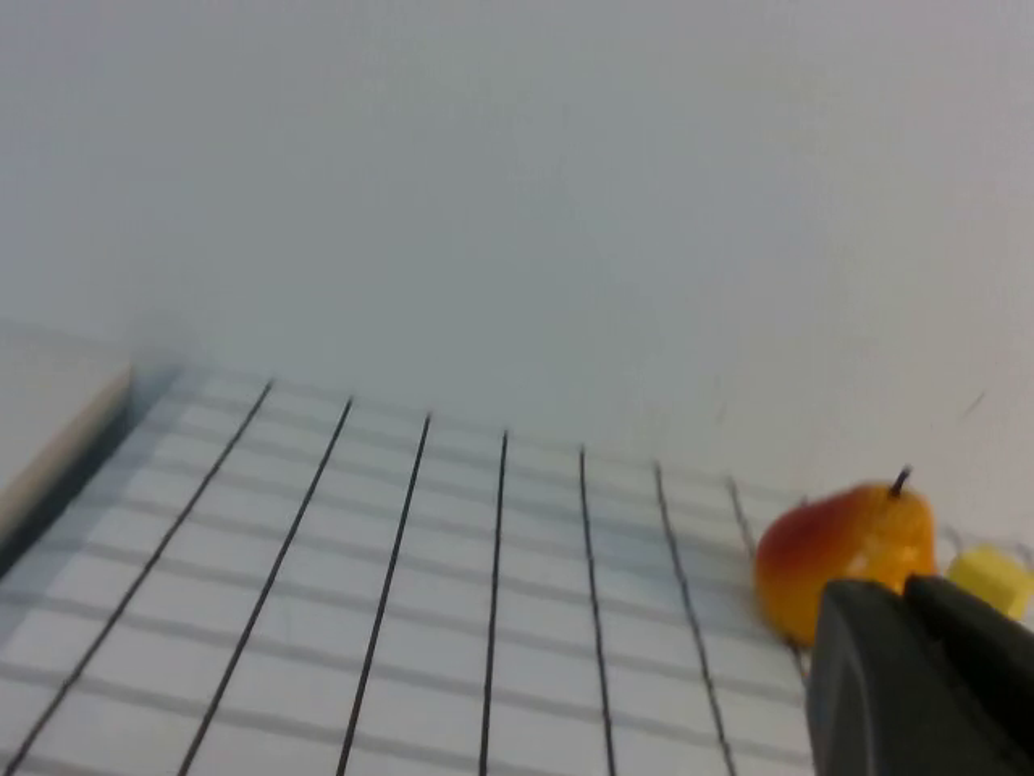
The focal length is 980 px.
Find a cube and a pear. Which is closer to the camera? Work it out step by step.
Cube: at (989, 579), depth ~ 52.4 cm
Pear: at (834, 550), depth ~ 46.1 cm
Depths: 46.1 < 52.4
Closer: pear
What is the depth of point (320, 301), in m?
0.591
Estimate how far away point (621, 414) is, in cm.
62.4
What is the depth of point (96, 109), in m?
0.540
